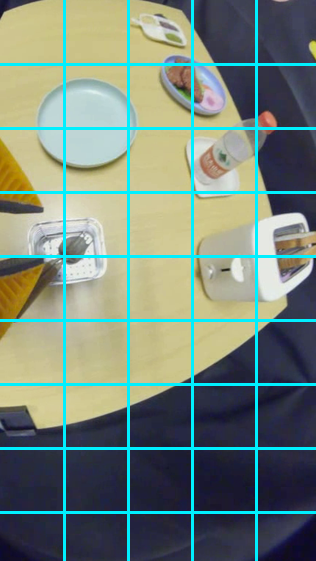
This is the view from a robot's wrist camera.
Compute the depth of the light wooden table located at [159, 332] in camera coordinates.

approx. 40.5 centimetres

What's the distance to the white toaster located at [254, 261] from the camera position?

approx. 30.2 centimetres

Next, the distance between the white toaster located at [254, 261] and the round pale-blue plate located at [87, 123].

approx. 38.5 centimetres

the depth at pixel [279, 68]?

approx. 37.2 centimetres

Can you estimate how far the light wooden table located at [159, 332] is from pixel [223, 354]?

approx. 18.6 centimetres

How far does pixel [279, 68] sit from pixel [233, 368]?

approx. 102.7 centimetres

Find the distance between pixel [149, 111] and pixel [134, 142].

approx. 9.8 centimetres

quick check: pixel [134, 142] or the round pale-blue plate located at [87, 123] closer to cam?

the round pale-blue plate located at [87, 123]

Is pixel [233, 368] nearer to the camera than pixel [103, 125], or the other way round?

pixel [103, 125]

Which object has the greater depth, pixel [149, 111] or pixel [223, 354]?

pixel [223, 354]

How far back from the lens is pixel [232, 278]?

approx. 34.8 centimetres

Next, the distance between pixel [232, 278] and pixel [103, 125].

approx. 36.1 centimetres

